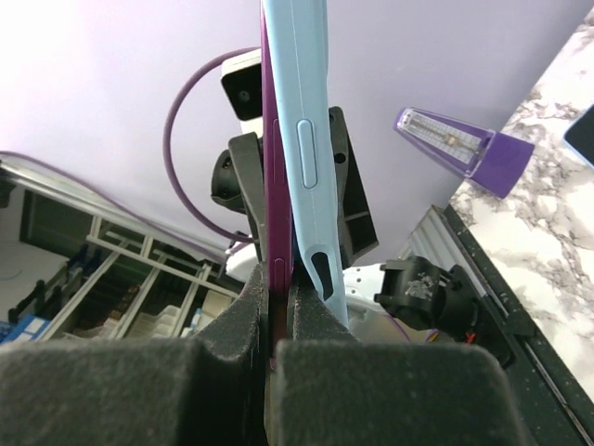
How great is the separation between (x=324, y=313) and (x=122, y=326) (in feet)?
8.002

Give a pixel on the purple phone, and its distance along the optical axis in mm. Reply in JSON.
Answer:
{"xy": [277, 186], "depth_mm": 94}

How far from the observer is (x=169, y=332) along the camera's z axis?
238.3cm

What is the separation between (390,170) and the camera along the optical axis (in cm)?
73.2

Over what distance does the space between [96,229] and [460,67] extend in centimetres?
246.0

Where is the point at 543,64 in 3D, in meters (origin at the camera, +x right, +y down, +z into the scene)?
(0.418, -0.275, 0.617)

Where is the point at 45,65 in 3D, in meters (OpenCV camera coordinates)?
(-0.448, -0.282, 0.636)

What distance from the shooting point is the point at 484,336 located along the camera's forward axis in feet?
1.612

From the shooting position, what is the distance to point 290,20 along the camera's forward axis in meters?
0.074

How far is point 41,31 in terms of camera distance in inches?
24.00

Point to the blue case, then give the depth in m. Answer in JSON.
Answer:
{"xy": [306, 139], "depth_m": 0.085}

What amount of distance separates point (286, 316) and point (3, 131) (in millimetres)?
860

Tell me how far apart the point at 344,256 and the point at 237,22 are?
550 millimetres

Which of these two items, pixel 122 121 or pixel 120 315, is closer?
pixel 122 121

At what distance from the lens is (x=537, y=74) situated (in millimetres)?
626

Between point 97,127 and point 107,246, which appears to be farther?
point 107,246

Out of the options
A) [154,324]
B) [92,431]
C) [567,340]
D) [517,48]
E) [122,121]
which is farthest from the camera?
[154,324]

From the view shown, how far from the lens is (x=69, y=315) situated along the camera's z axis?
2.060 metres

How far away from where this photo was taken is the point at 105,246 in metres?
2.540
